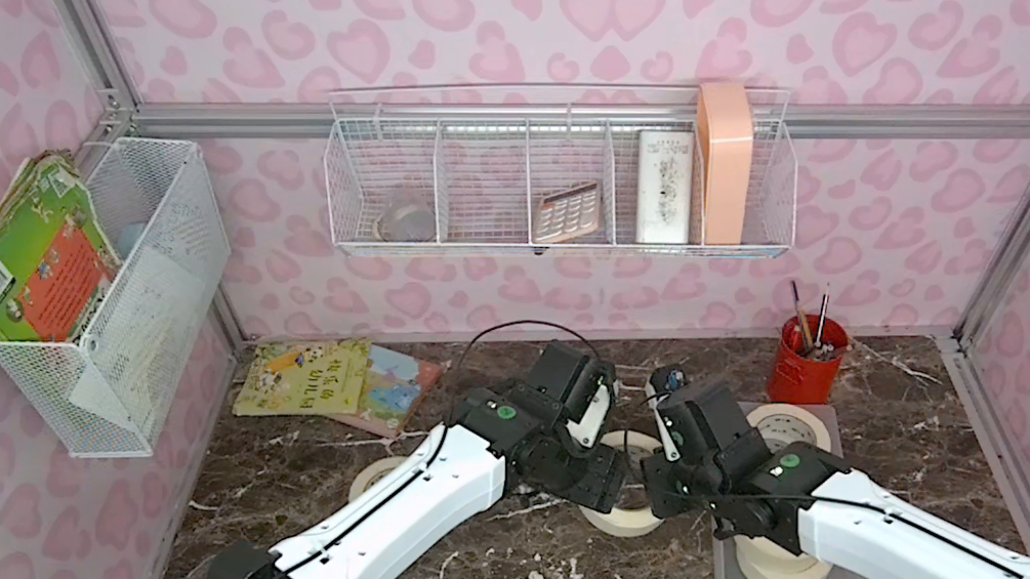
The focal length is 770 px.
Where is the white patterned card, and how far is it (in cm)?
(664, 214), 95.4 cm
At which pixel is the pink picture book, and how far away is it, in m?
(399, 383), 1.159 m
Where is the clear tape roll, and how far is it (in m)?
(396, 223), 0.950 m
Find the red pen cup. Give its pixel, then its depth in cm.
(807, 361), 105.9 cm
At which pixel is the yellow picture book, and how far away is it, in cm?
(287, 377), 118.2 cm
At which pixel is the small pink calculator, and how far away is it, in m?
(571, 213), 0.958 m
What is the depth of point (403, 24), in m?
0.91
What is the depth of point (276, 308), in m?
1.24
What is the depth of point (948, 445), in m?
1.09
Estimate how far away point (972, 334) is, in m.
1.25
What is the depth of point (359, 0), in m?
0.89
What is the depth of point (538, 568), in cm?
97.7
